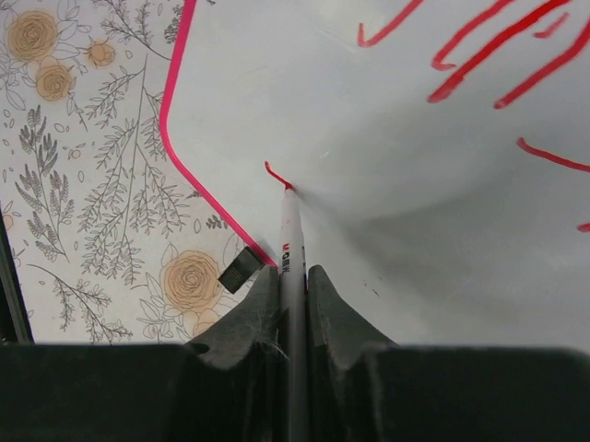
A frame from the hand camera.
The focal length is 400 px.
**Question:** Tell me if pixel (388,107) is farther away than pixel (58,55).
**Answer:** No

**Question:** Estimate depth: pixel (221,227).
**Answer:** 0.258 m

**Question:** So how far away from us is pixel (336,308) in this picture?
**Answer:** 0.100 m

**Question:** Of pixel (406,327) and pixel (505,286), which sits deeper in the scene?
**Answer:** Pixel (406,327)

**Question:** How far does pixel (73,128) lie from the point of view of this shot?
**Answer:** 0.276 m

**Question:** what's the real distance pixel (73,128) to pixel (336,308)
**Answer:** 0.256 m

